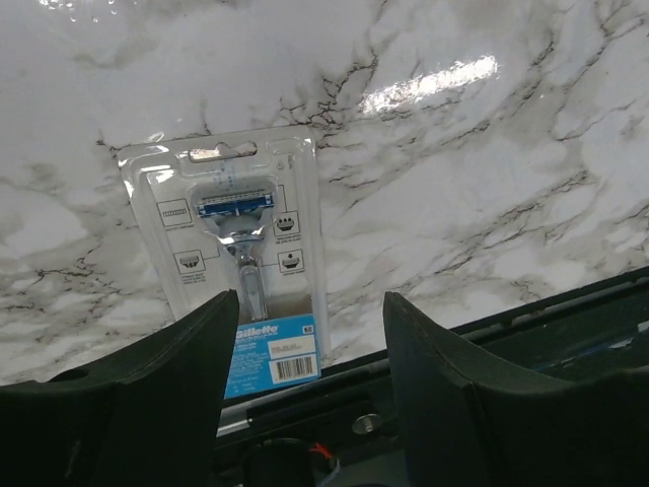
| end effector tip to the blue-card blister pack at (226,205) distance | 4 in |
